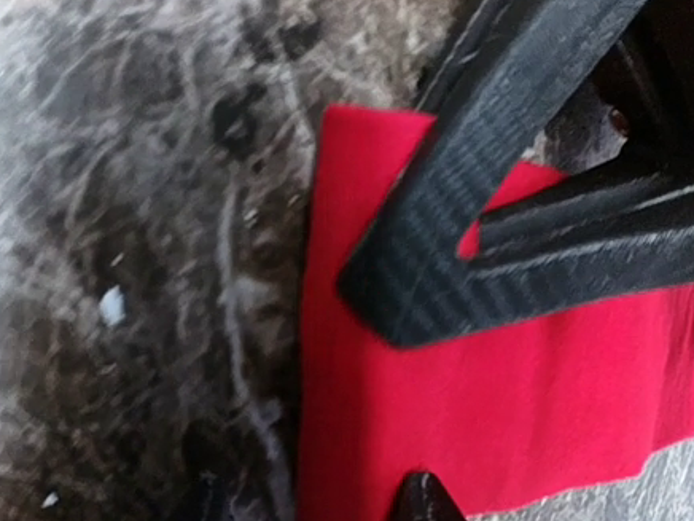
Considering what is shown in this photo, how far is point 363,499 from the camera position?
8.5 centimetres

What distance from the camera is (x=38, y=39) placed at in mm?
65

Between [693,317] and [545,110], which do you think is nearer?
[545,110]

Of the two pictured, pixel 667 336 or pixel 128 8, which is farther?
pixel 667 336

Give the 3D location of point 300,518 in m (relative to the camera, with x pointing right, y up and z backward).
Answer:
(-0.008, -0.045, -0.089)

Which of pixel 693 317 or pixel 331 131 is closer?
pixel 331 131

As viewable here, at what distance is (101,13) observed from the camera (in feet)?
0.226

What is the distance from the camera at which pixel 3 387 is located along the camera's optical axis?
0.222ft

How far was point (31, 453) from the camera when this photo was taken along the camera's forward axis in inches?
2.77

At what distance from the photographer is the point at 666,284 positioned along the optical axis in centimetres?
7.1

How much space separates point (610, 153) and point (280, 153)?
0.092 metres

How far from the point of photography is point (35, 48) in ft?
0.213

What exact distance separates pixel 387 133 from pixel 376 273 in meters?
0.019

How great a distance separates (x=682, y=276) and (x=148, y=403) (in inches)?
3.28

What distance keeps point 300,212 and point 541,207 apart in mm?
40

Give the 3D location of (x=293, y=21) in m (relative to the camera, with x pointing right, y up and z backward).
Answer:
(-0.008, 0.040, -0.084)

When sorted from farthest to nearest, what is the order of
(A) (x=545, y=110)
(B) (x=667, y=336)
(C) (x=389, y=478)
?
(B) (x=667, y=336)
(C) (x=389, y=478)
(A) (x=545, y=110)

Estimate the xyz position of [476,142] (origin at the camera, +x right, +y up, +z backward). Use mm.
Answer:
(16, 14, -64)

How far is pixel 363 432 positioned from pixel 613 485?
12.5 centimetres

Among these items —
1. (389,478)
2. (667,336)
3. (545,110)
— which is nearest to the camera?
(545,110)

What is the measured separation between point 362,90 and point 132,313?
2.10 inches

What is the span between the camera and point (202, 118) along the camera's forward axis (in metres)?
0.079

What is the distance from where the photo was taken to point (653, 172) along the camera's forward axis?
3.38 inches
